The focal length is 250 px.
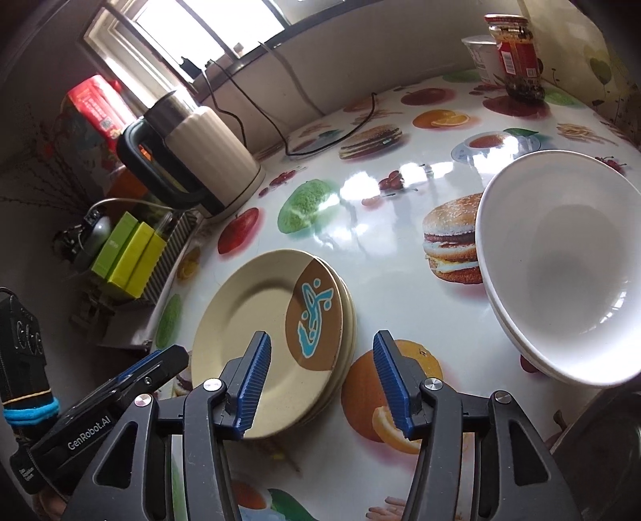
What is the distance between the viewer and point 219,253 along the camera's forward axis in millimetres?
337

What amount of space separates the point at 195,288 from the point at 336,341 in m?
0.27

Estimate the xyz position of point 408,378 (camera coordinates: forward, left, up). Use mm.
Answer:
(79, -31, -38)

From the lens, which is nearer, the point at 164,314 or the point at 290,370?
the point at 290,370

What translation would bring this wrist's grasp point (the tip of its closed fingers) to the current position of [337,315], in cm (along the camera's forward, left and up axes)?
(1.2, -0.9, 1.2)

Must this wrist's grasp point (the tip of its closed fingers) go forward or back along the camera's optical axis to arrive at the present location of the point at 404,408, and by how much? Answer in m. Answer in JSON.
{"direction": "back", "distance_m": 0.061}

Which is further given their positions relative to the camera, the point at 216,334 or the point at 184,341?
the point at 184,341

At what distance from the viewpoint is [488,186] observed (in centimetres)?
8.7

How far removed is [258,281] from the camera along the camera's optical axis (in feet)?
0.67

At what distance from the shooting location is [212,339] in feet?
0.65

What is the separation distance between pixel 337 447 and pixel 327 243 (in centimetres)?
17.0

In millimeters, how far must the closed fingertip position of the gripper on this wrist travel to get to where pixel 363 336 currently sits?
44

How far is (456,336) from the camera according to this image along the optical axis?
0.13 meters

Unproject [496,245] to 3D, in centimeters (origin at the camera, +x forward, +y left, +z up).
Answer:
(8.3, -7.3, 1.1)

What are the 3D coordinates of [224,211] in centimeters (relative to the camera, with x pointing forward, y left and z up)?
(38.4, 16.1, 10.4)

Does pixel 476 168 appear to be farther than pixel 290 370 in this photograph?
Yes

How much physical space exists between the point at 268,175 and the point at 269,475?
16.77 inches

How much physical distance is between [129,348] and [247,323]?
1.440ft

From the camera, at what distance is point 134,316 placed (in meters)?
0.44

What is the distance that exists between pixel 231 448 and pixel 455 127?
0.41m

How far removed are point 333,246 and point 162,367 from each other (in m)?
0.17

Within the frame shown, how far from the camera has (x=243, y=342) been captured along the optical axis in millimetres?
185

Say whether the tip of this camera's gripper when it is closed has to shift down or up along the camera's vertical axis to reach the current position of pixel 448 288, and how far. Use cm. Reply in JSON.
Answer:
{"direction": "up", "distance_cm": 2.6}

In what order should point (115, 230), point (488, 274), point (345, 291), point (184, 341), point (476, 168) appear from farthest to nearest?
point (115, 230), point (184, 341), point (476, 168), point (345, 291), point (488, 274)

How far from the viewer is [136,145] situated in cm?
23.1

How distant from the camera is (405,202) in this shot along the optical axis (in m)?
0.21

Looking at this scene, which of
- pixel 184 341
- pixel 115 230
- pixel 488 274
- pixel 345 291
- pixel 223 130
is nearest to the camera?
pixel 488 274
